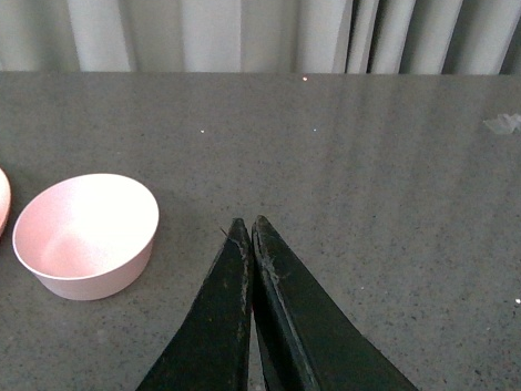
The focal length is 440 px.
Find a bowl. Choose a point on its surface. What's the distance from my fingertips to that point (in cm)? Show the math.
Where the fingertips would meet: at (248, 229), depth: about 10.0 cm
Bowl: at (84, 235), depth: about 41.2 cm
Ahead = object depth - fingertip depth = 41.2 - 10.0 = 31.2 cm
Right of the fingertips: about -12.9 cm
Down from the fingertips: about 7.6 cm
Distance = sqrt(ahead^2 + right^2 + down^2) = sqrt(31.2^2 + (-12.9)^2 + 7.6^2) = 34.6 cm
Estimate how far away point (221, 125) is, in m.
0.585
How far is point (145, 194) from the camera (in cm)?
40.3
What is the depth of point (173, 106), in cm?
63.2
